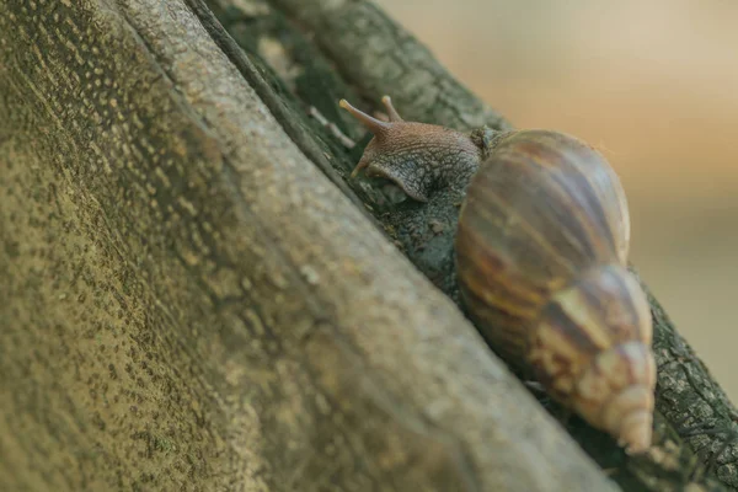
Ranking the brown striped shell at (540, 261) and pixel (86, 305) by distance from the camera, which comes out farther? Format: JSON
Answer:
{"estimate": "pixel (86, 305)"}
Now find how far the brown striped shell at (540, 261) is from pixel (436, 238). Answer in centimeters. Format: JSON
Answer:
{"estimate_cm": 4.0}
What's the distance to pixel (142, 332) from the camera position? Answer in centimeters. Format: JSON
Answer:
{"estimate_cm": 24.7}
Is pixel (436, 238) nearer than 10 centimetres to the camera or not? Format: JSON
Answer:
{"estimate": false}
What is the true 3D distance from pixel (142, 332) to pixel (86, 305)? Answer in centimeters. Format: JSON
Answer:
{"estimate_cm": 2.2}
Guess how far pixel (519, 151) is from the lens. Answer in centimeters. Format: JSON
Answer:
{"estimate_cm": 23.9}
